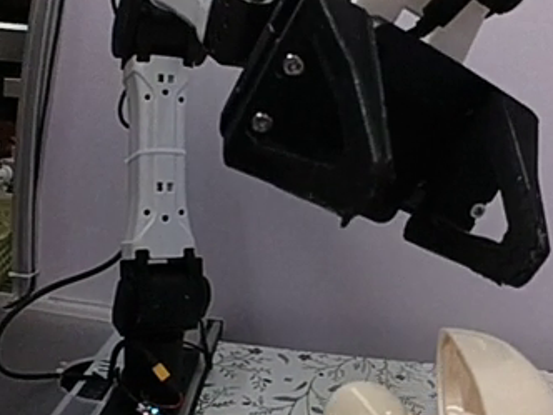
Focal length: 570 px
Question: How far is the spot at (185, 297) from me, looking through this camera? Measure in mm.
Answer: approx. 523 mm

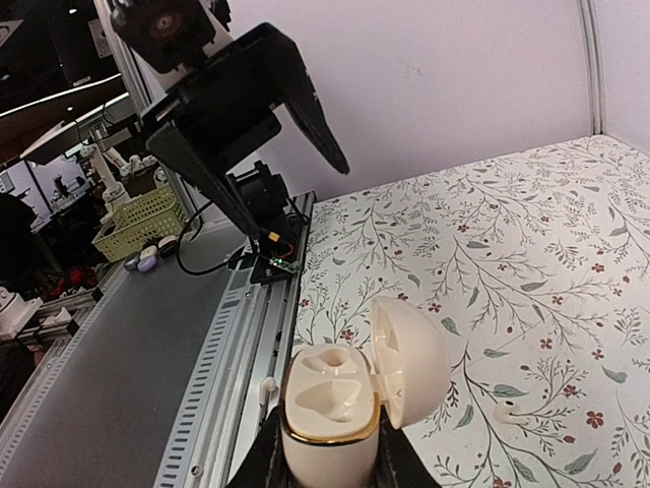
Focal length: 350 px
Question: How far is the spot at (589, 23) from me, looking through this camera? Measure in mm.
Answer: approx. 509 mm

